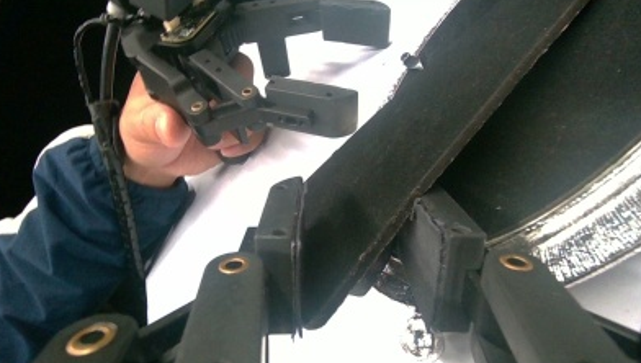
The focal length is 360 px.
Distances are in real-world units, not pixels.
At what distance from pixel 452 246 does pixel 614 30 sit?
0.069 m

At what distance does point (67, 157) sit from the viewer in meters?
0.259

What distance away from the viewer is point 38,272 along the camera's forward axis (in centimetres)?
27.2

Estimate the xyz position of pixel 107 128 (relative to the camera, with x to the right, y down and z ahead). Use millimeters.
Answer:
(-138, -34, 229)

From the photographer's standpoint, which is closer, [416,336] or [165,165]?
[416,336]

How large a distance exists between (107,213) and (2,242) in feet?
0.313

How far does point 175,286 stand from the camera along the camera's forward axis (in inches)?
9.73

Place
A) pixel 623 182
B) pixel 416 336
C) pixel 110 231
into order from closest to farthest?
pixel 623 182 < pixel 416 336 < pixel 110 231

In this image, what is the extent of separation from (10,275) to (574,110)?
369 mm

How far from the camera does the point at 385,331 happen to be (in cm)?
12.0

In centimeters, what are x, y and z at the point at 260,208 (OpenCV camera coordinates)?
(-3.6, 1.6, 21.5)

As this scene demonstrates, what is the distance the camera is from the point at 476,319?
0.217ft

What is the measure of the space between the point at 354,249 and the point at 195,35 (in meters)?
0.150

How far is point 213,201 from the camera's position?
0.268m

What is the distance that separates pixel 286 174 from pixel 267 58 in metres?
0.076

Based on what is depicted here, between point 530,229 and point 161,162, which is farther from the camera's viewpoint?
point 161,162

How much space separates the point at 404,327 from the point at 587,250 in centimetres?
5.4

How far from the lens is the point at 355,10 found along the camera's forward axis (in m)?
0.199

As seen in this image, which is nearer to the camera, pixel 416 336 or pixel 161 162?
pixel 416 336

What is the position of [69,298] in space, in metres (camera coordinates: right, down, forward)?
(-0.199, 0.093, 0.279)

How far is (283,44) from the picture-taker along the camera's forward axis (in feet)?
0.720

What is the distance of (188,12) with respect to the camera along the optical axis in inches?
7.60

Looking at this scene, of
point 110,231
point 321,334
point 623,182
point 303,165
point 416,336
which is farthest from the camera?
point 110,231
